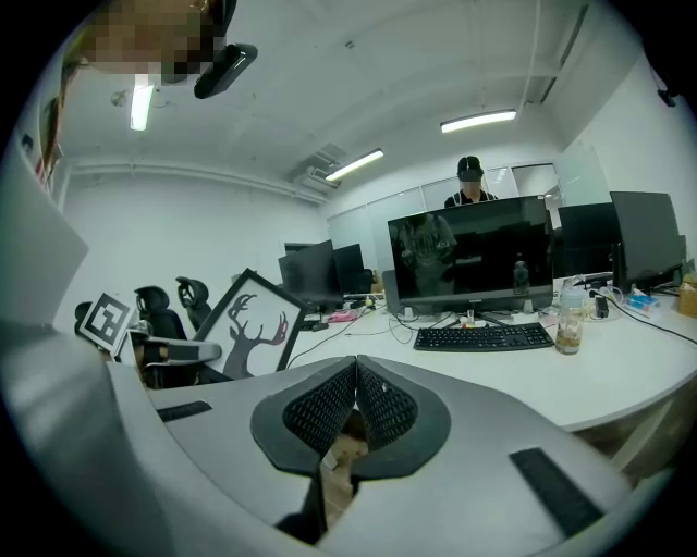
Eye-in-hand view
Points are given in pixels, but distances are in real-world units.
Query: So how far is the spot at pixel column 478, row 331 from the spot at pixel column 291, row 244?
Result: 3.69 meters
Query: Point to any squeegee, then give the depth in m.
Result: Not in the image
